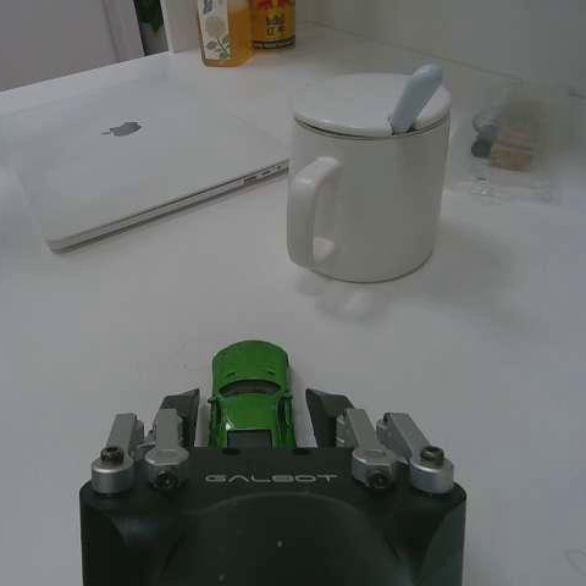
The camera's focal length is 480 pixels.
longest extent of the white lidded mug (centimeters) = 11.6
